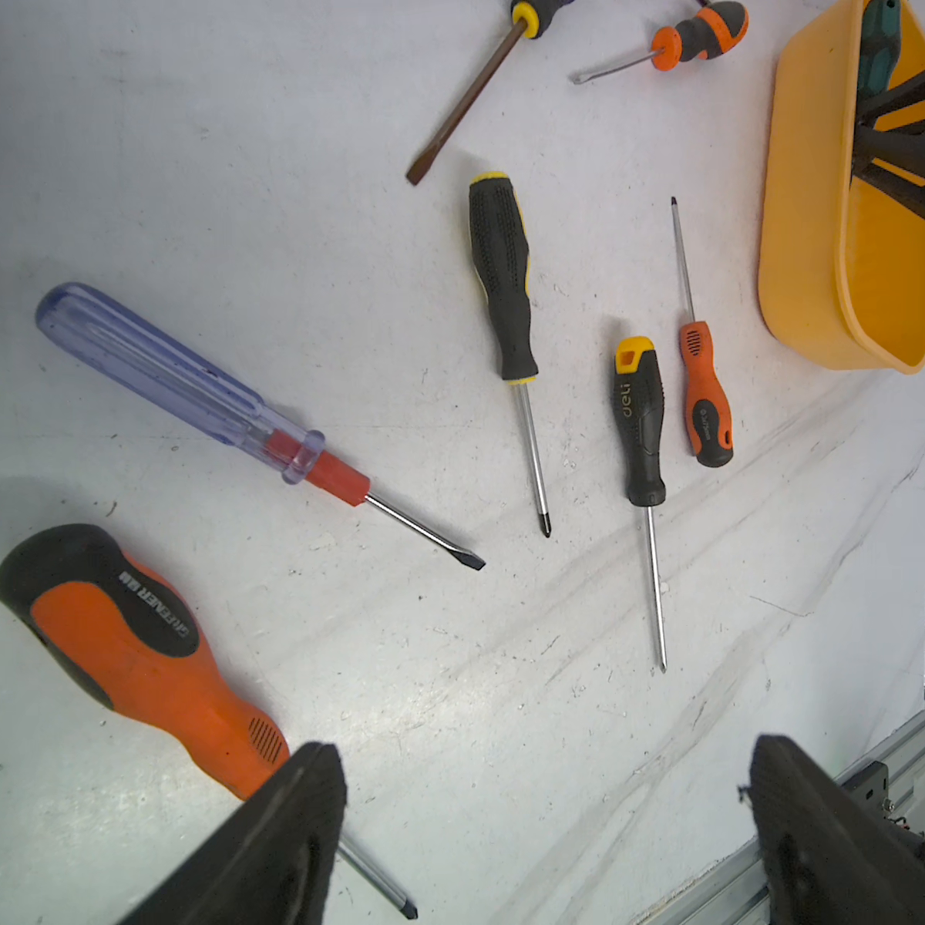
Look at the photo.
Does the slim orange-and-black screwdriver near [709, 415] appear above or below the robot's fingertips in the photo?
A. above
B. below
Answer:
A
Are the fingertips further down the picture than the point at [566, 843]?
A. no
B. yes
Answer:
A
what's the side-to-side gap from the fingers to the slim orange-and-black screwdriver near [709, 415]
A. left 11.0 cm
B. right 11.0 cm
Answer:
B
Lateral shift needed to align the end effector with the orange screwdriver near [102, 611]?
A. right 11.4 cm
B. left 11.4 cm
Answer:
B
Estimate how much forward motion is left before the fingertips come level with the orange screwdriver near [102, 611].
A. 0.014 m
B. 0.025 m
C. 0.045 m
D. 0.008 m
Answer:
C
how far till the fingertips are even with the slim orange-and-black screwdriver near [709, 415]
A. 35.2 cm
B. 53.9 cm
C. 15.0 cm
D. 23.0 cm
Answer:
D
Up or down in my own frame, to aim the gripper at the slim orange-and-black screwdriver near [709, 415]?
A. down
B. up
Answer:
A
